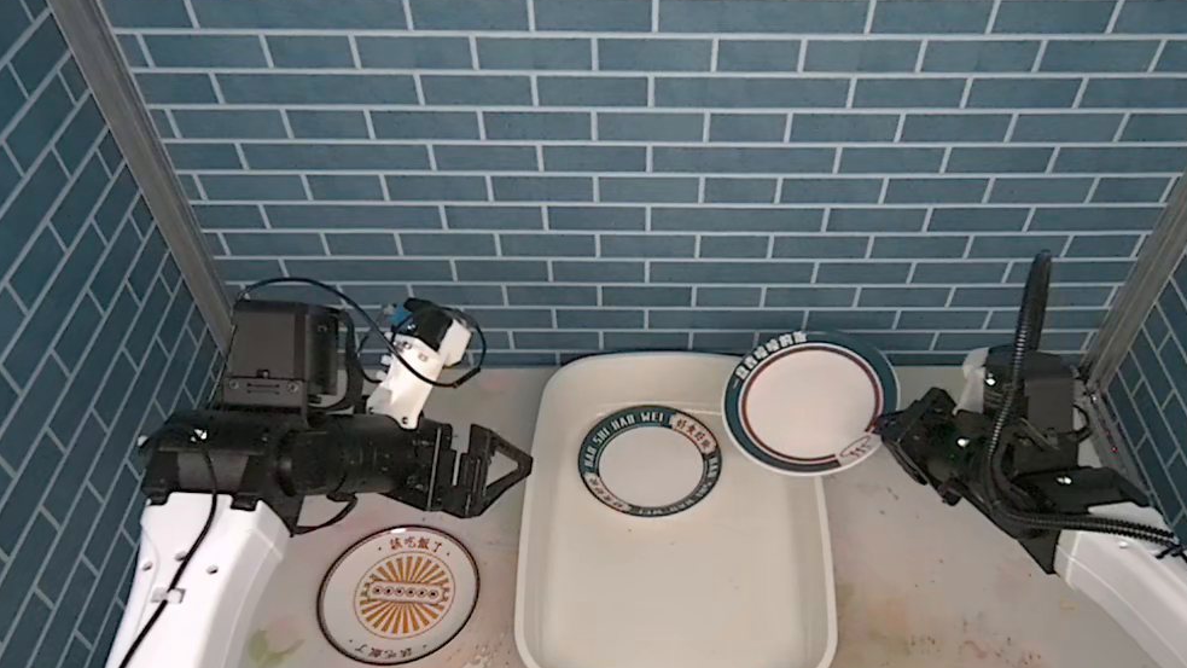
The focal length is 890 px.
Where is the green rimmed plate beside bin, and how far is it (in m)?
(647, 460), 1.122 m
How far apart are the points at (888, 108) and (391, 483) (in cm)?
68.7
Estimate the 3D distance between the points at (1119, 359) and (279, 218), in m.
1.126
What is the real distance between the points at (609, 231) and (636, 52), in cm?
22.9
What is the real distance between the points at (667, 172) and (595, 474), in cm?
36.9
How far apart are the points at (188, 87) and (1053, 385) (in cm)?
91.2
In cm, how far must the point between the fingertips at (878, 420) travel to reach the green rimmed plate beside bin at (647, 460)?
33.2
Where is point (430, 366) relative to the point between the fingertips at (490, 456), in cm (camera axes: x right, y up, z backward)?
-3.1, 6.6, 8.0
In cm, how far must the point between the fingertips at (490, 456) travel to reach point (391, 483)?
11.5
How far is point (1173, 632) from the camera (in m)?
0.527
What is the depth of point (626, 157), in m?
1.020
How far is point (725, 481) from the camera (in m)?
1.104
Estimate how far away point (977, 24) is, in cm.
90.6
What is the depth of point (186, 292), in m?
1.124
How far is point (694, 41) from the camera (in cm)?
91.4
